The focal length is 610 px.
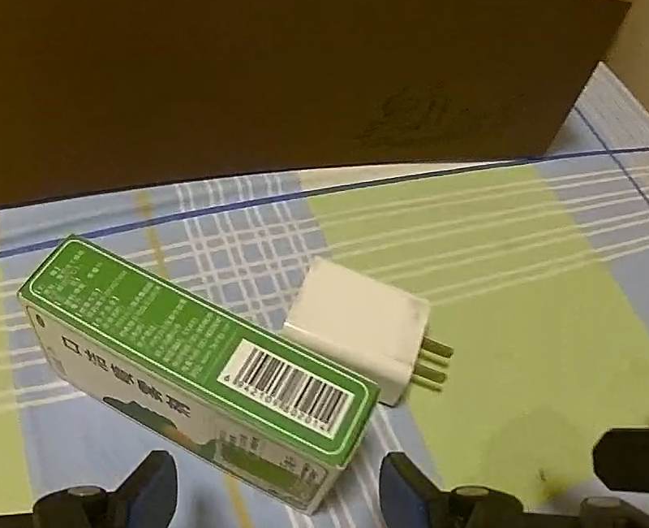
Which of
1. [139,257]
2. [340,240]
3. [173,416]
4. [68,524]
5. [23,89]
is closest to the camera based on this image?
[68,524]

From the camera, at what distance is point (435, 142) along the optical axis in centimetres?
31.3

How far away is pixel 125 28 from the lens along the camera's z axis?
0.204 m

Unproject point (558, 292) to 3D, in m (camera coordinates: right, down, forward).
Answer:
(0.119, 0.013, 0.290)

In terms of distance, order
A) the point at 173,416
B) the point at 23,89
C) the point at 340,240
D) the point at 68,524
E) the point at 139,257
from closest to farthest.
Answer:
the point at 68,524 < the point at 173,416 < the point at 23,89 < the point at 139,257 < the point at 340,240

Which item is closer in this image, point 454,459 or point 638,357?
point 454,459

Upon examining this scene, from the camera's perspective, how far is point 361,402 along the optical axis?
0.173 m

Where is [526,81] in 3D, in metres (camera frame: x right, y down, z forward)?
(0.105, -0.095, 0.291)

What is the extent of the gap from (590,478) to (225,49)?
0.233m

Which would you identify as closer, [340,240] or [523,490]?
[523,490]

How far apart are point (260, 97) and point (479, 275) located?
0.132m

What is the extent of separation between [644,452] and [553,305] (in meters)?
0.137

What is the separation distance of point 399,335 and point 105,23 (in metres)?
0.160

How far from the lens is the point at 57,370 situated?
0.210 metres

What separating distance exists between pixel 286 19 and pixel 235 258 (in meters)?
0.105

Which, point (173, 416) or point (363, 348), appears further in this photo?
point (363, 348)

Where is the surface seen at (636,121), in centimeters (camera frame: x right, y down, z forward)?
(23.8, -11.2, 41.0)

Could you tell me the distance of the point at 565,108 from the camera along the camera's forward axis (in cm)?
31.6

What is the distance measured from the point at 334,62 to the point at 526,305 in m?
0.144

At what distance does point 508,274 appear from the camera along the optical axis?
29.1 cm

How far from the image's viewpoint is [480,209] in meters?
0.315

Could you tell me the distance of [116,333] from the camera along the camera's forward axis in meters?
0.172

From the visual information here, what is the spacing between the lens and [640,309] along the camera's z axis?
0.296 m
